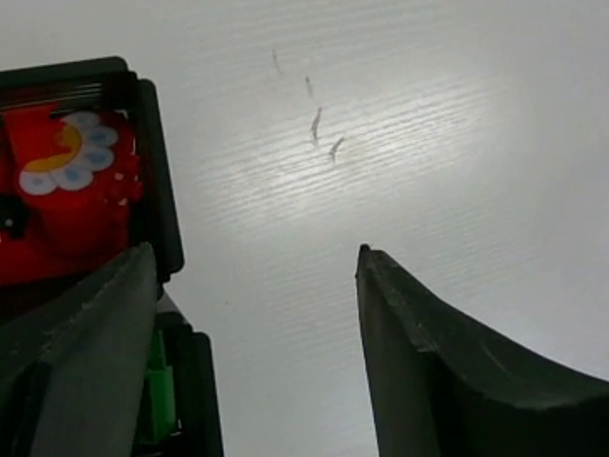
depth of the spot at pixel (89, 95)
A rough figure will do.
25 cm
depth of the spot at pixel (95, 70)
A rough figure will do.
22 cm
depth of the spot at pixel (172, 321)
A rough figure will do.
23 cm
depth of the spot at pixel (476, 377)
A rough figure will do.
8 cm
